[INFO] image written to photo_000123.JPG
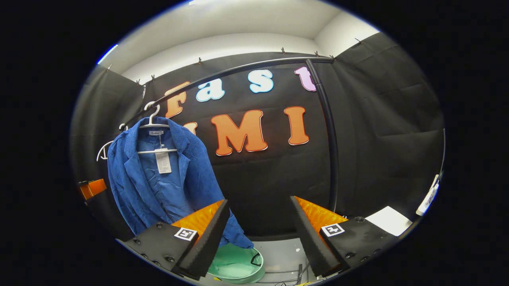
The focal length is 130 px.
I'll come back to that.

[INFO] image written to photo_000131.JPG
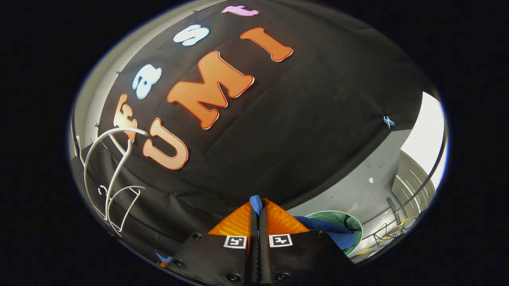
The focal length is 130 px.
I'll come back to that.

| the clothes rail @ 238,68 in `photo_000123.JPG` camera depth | 24.1 cm |
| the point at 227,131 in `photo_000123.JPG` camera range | 87.5 cm |
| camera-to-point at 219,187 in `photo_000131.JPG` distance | 76.1 cm |
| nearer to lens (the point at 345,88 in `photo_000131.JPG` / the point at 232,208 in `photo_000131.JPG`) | The point at 345,88 in `photo_000131.JPG` |
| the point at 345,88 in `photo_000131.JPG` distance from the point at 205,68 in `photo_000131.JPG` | 80.6 cm |
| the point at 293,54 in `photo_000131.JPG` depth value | 48.3 cm |
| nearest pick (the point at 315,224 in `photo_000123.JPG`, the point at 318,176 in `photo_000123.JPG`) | The point at 315,224 in `photo_000123.JPG` |
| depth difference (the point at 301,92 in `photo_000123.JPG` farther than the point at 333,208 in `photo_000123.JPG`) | 68.4 cm |
